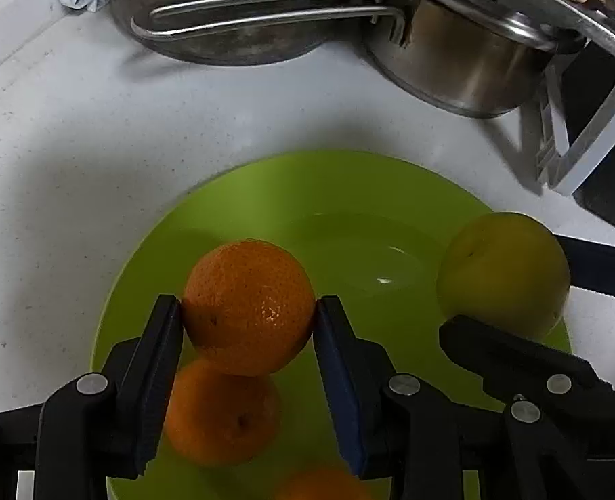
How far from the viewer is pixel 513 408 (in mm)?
75

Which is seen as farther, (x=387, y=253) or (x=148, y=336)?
(x=387, y=253)

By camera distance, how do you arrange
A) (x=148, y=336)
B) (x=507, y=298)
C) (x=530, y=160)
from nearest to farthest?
1. (x=148, y=336)
2. (x=507, y=298)
3. (x=530, y=160)

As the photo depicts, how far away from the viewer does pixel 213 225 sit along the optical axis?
184mm

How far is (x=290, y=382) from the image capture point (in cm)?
17.0

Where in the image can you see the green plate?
(143,303)

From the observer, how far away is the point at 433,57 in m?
0.24

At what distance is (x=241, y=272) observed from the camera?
113mm

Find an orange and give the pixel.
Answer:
(248, 307)

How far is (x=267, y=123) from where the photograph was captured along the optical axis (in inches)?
9.51

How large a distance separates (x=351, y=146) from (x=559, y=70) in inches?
9.39

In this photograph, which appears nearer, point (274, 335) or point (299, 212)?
point (274, 335)

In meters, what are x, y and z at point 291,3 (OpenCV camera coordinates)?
(-0.005, -0.139, 0.207)

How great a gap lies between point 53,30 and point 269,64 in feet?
0.59

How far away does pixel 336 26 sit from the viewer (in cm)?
28.6

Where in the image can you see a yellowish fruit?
[503,273]

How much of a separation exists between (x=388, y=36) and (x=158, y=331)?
9.69 inches

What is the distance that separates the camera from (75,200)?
0.19 meters

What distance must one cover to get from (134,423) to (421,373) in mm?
141

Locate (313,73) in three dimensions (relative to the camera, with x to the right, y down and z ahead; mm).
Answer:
(6, -122, 271)
